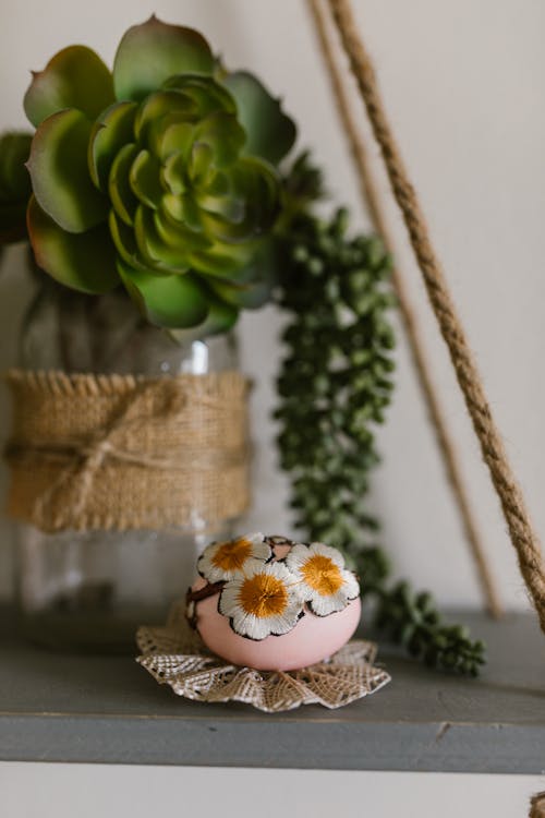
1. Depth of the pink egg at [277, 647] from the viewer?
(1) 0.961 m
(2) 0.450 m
2
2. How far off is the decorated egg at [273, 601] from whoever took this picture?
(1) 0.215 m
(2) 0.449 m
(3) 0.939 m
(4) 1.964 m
2
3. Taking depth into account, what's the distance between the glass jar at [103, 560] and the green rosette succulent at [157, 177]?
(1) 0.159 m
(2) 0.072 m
1
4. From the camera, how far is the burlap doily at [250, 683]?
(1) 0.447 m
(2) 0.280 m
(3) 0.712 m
1
